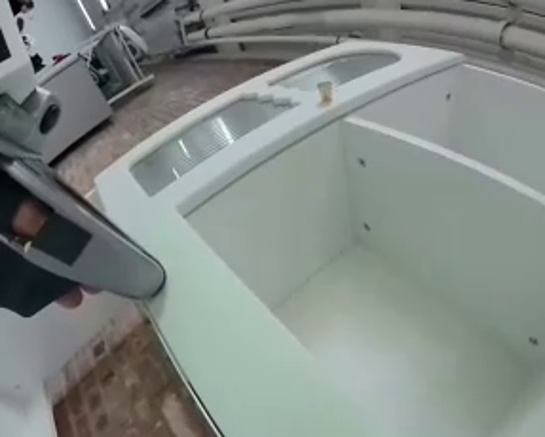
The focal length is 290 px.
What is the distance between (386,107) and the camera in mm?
438

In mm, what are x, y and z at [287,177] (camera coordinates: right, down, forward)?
(19, -54, 392)

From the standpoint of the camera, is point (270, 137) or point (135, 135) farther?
point (135, 135)

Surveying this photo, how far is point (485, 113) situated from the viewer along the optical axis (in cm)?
48.7

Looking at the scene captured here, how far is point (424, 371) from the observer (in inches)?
12.81

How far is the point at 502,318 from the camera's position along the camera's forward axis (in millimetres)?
295

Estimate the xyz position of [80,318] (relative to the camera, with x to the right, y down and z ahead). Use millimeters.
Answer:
(-433, 190, 567)

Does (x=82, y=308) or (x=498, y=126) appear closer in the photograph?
(x=498, y=126)

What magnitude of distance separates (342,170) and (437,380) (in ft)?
1.12

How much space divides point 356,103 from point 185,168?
0.25m

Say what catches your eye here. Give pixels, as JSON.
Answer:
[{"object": "board", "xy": [242, 367]}]

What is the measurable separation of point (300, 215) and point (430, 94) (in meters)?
0.33

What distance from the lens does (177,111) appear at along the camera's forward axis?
6.063 ft

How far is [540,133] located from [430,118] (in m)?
0.20

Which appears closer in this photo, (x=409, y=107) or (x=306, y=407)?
(x=306, y=407)

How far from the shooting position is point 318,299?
0.47 metres

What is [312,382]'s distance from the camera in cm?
11.0

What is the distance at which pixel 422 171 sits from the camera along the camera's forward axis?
1.053 feet
